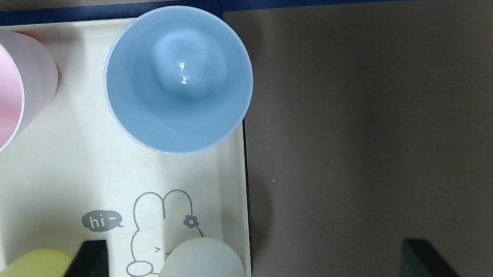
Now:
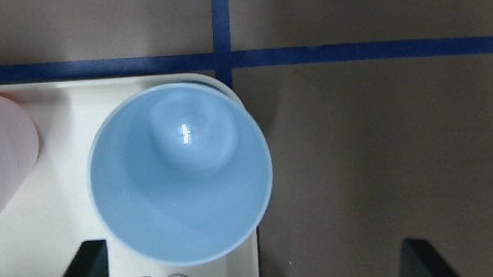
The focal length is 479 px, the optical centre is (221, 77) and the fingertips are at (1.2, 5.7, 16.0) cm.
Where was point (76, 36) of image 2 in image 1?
out of view
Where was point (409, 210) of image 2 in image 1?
[380, 134]
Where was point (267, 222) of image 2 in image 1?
[252, 144]
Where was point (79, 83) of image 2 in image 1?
[92, 22]
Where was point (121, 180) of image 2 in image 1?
[130, 95]
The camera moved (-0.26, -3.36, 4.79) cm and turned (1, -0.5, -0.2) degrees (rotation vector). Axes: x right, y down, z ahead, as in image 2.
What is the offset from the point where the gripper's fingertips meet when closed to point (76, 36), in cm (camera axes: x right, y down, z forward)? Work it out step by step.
In image 1: out of view, so can't triangulate
Depth by eye ≈ 27.7 cm
Right of the camera = (x - centre x) × depth / focal length = (76 - 221) × 27.7 / 479 = -8.4 cm
Down from the camera = (y - centre y) × depth / focal length = (36 - 77) × 27.7 / 479 = -2.4 cm
Offset = (right, down, depth) - fingertips = (-8.4, -2.4, 27.7) - (1.2, 5.7, 16.0) = (-9.6, -8.1, 11.7) cm
Between the fingers? no
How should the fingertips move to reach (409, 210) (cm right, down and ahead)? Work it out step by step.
In image 1: (380, 134)
Lens distortion: small
Corrected for the turn = (380, 134) rotated by (-1, 0.5, 0.2) degrees = (385, 143)
Shift in y = 143 - 210 = -67 px
Pixels from centre = 143 - 77 = 66 px
Depth = (focal length × move down - pixels from centre × move ahead) / shift = (479 × (-3.36) - 66 × 4.79) / (-67) = (-1609.44 - 316.14) / (-67) = -1925.58 / (-67) = 28.7 cm
Right of the camera = (x - centre x) × depth / focal length = (409 - 221) × 28.7 / 479 = 11.3 cm
Down from the camera = (y - centre y) × depth / focal length = (210 - 77) × 28.7 / 479 = 8.0 cm
Offset = (right, down, depth) - fingertips = (11.3, 8.0, 28.7) - (1.2, 5.7, 16.0) = (10.1, 2.3, 12.7) cm
Between the fingers? no
